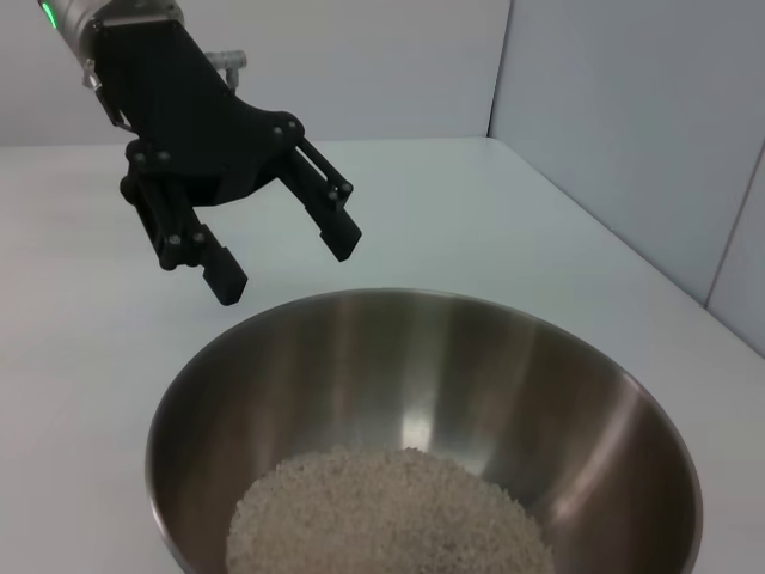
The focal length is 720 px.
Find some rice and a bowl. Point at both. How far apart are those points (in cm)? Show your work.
Rice: at (383, 508), depth ≈ 36.6 cm
Bowl: at (478, 358), depth ≈ 40.2 cm
Offset in the image plane ≈ 9.0 cm
Depth offset = 40.2 − 36.6 = 3.6 cm
Straight-line distance = √(offset in the image plane² + depth offset²) = √(9.0² + 3.6²) = 9.7 cm
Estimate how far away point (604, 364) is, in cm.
35.9
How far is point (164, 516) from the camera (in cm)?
28.2
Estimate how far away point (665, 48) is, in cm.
58.8
